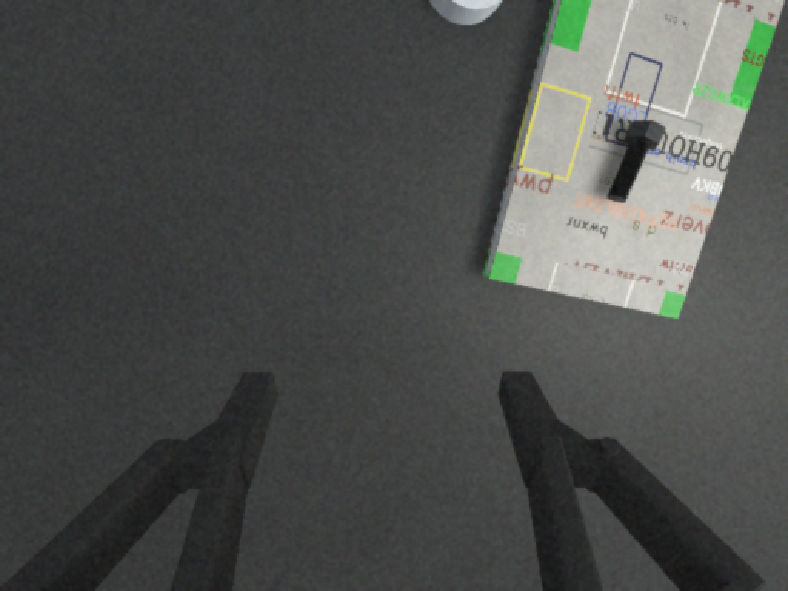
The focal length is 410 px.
fingertip-to-book distance: 21.2 cm.
required lateral move for the bolt: Right.
lateral gap from the jaws to the spot at pixel (x=693, y=186): Right by 20.3 cm.
TCP to the bolt along tool axis: 15.8 cm.
TCP lateral offset to the spot at pixel (x=784, y=156): Right by 28.3 cm.
